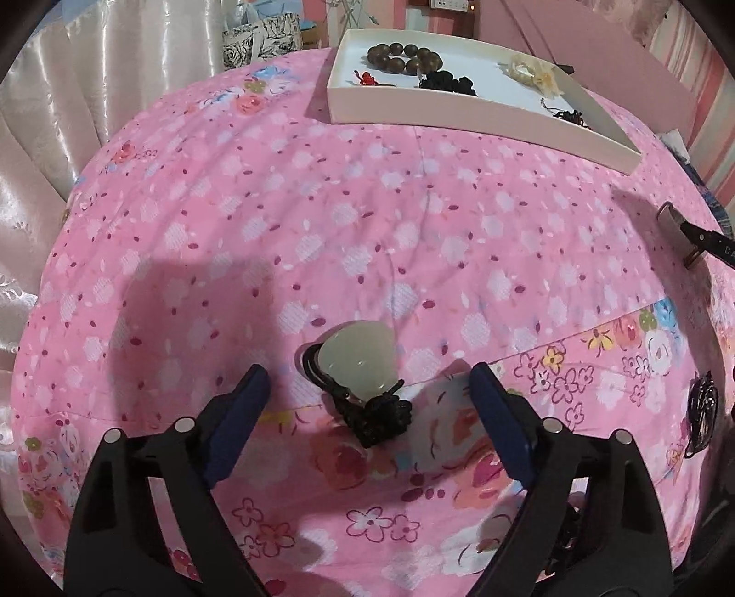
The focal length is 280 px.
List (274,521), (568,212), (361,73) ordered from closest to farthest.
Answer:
(274,521) < (568,212) < (361,73)

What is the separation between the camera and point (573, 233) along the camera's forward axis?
150mm

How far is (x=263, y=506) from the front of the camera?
0.089m

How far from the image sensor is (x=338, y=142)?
185 millimetres

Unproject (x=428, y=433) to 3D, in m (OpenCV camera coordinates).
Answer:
(0.025, 0.058, 0.105)

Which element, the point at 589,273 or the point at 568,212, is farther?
the point at 568,212

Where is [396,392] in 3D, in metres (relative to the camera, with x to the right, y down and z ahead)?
(0.012, 0.041, 0.112)

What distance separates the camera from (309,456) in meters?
0.101

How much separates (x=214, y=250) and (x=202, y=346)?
5.6cm

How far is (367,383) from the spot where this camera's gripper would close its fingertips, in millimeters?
22

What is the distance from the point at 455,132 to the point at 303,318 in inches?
7.31

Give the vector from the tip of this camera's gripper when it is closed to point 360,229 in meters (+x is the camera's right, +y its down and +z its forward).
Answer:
(-0.003, -0.068, 0.018)

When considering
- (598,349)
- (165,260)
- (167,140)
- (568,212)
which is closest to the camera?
(598,349)

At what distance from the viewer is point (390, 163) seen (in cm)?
17.4

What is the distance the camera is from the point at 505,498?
0.089 meters

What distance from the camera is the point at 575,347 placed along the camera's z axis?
0.117 metres

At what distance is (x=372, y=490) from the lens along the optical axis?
0.094 meters

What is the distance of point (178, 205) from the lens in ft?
0.500

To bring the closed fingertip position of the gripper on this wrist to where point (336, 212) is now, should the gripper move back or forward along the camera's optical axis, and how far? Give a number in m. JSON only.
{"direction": "forward", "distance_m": 0.024}

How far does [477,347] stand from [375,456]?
0.213 feet

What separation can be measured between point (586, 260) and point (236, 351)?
20.7cm

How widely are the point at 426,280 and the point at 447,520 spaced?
112mm

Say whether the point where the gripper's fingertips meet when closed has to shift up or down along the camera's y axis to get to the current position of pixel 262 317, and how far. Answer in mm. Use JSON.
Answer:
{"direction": "up", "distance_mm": 23}

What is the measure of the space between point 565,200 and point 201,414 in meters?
0.243

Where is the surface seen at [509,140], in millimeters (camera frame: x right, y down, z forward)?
(122, -130, 194)

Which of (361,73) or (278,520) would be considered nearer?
(278,520)
